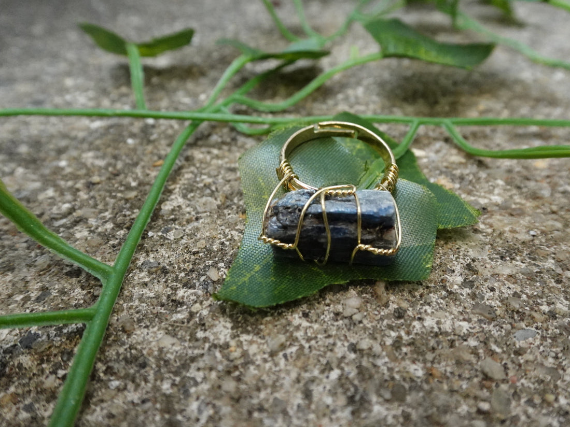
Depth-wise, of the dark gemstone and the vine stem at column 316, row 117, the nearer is the dark gemstone.
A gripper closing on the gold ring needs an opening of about 2.5cm.
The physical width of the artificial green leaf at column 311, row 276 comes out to 3.6cm.
